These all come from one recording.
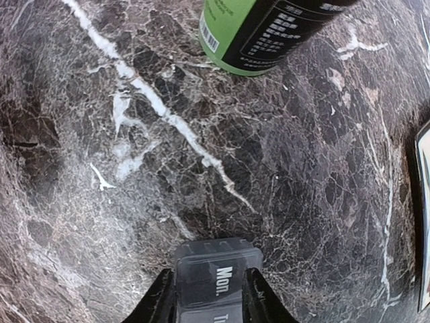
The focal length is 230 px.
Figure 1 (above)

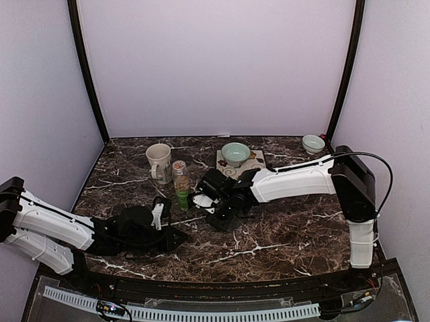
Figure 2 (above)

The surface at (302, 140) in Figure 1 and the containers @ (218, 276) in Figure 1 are 8 cm apart.
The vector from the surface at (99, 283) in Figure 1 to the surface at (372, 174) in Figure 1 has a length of 19 cm.
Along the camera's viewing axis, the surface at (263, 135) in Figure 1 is 12 cm out.
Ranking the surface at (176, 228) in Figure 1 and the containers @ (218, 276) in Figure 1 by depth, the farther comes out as the surface at (176, 228) in Figure 1.
